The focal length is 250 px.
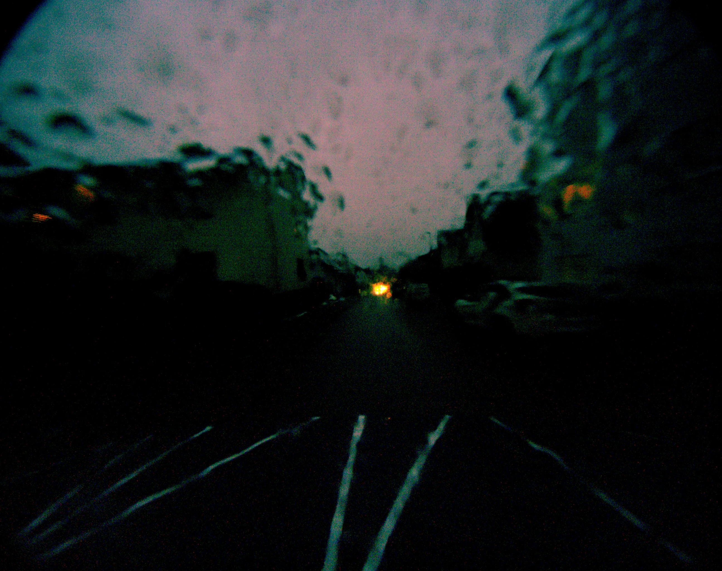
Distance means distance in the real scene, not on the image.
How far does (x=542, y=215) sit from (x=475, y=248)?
10429 millimetres

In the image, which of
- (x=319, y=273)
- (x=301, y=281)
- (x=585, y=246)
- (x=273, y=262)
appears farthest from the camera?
(x=319, y=273)

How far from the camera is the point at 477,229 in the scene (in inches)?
793

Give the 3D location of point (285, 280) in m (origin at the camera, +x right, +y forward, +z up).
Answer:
(-4.56, 15.09, 0.44)

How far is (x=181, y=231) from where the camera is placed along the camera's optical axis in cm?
1060

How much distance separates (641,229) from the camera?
259 inches

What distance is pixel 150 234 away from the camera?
10.7m

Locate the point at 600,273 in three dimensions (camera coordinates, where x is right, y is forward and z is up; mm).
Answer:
(7291, 7765, 451)

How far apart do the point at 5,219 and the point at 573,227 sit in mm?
24936

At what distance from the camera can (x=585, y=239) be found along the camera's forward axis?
829 cm

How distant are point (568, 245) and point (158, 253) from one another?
16046mm

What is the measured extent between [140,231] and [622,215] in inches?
672

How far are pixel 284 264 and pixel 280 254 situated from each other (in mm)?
747

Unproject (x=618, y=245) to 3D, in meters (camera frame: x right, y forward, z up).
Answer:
(7.26, 7.18, 1.20)

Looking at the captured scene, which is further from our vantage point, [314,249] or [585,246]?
[314,249]

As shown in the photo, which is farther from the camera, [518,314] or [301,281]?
[301,281]

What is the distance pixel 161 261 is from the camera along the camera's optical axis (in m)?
10.8

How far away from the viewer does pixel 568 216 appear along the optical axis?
9119mm

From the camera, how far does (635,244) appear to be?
22.1 ft

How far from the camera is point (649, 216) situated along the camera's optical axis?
6.36 meters

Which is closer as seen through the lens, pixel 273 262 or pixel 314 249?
pixel 273 262

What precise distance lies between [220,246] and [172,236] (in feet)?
7.05

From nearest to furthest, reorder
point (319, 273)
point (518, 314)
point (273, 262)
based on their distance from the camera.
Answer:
point (518, 314) < point (273, 262) < point (319, 273)
